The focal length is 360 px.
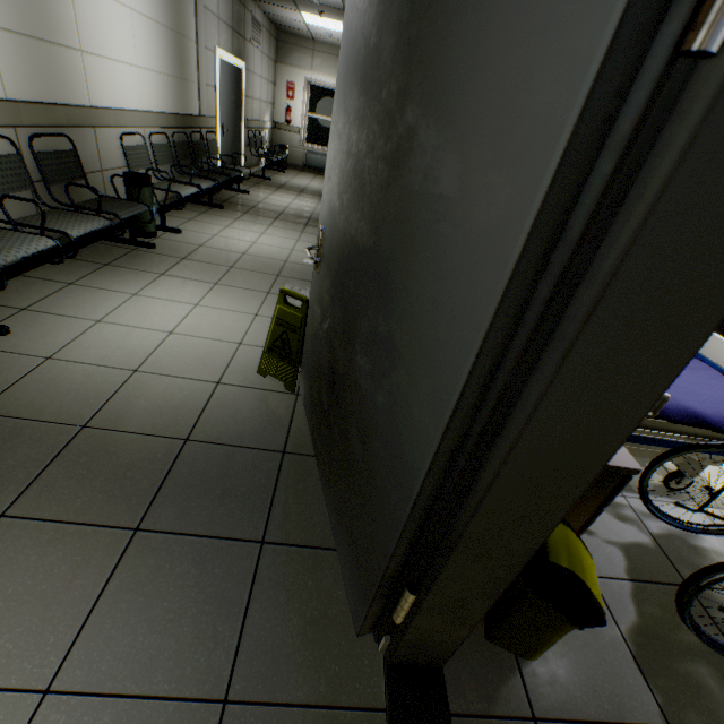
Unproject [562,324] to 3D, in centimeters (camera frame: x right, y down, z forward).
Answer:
(32, -6, 58)

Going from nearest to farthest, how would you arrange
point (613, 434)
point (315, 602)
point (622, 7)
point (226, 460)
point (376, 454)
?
1. point (622, 7)
2. point (613, 434)
3. point (376, 454)
4. point (315, 602)
5. point (226, 460)

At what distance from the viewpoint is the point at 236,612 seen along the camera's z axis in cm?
129

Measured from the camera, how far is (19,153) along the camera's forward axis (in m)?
2.82

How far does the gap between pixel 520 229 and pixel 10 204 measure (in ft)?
13.0

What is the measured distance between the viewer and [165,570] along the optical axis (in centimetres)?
135

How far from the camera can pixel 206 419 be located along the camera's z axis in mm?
2023

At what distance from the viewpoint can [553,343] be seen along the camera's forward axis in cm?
60

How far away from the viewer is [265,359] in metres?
2.39

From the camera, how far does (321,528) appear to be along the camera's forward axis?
1.61 m

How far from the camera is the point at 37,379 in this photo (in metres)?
2.03

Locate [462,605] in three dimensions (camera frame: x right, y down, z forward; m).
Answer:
(0.28, 0.68, 1.01)

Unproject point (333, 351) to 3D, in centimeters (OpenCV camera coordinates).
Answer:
(-12, -5, 157)

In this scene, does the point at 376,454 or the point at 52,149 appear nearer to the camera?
the point at 376,454

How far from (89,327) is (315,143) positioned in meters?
11.3

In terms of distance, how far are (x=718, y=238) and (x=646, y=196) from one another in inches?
4.5

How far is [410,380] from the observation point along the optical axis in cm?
88

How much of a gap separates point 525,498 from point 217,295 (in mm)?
3162

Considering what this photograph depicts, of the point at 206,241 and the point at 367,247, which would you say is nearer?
the point at 367,247

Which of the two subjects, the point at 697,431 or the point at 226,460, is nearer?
the point at 226,460

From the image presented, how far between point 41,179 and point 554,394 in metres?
4.31

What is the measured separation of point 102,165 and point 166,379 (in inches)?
124

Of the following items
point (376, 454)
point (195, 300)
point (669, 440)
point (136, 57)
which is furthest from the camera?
point (136, 57)
